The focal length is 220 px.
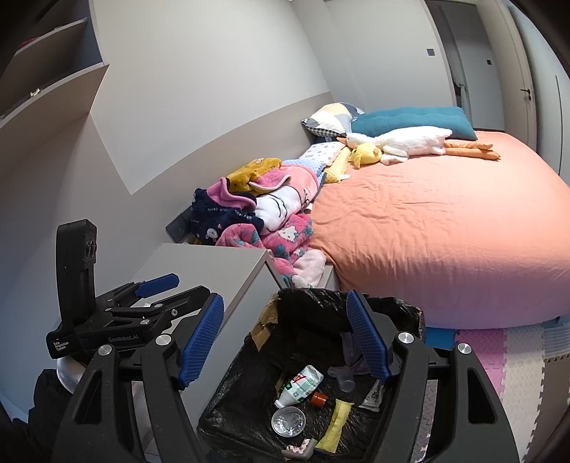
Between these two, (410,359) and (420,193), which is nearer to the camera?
(410,359)

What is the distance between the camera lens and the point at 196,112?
0.800 m

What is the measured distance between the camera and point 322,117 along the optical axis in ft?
5.226

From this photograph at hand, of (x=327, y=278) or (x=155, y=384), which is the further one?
(x=327, y=278)

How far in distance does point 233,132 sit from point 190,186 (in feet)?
1.315

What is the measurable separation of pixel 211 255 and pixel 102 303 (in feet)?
1.204

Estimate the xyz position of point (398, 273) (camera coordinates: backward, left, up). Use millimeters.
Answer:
(-687, -394, -117)

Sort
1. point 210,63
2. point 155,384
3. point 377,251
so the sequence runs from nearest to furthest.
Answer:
point 155,384, point 377,251, point 210,63

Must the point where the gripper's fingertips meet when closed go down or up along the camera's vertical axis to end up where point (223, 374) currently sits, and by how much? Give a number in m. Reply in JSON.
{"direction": "down", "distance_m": 0.223}

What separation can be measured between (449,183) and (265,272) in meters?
0.979

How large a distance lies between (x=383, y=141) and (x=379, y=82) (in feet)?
4.698

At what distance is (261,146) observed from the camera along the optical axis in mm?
1197

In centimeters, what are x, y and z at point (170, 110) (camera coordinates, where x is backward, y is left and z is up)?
(-68.6, 47.3, 53.0)

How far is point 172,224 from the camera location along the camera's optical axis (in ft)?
2.486

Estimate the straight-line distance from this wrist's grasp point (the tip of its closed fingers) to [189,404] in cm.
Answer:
33.5

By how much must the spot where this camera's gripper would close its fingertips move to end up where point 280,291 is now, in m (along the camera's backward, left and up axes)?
(-0.351, 0.012, -0.078)

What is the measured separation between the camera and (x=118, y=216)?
0.572 m

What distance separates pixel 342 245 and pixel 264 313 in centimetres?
45.7

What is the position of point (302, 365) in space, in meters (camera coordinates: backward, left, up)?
(-0.490, -0.042, -0.318)

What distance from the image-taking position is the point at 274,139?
130.2cm

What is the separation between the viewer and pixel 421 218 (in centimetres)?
75.3

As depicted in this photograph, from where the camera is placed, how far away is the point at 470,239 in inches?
22.61

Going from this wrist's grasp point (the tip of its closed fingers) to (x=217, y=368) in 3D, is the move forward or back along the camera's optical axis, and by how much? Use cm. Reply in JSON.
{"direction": "forward", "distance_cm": 21.1}

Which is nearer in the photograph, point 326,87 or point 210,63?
point 210,63

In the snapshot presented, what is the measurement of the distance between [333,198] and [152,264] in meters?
0.877

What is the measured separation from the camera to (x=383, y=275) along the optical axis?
2.354 ft

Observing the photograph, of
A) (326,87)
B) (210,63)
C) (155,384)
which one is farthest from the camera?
(326,87)
